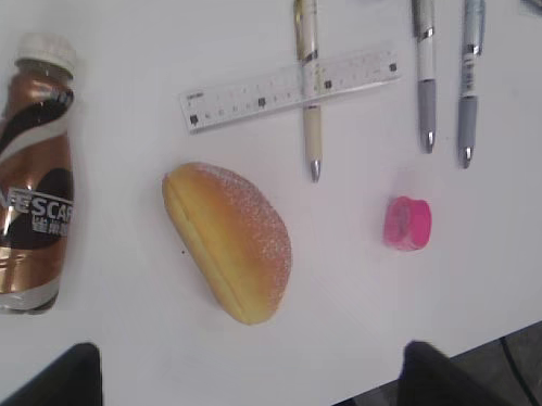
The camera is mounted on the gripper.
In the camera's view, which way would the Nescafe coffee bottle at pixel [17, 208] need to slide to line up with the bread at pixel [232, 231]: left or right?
right
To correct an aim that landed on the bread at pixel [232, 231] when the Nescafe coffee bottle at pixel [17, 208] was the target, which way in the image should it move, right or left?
left
